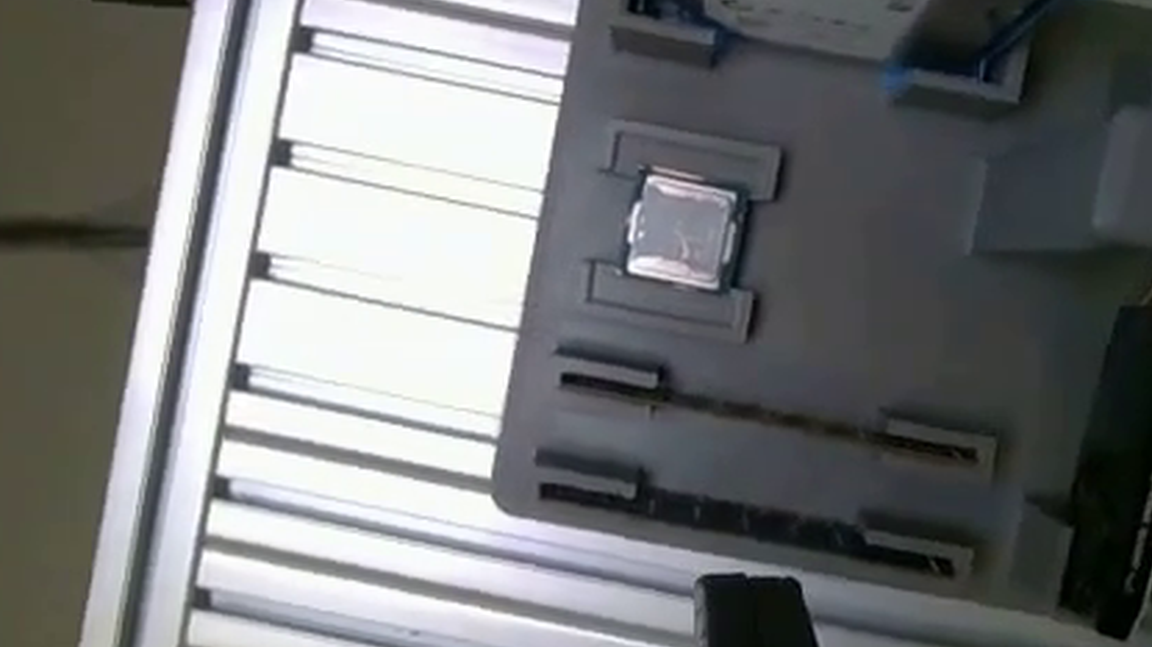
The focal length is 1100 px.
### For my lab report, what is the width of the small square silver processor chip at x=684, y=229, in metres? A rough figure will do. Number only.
0.04

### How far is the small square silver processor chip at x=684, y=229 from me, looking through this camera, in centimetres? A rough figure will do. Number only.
35

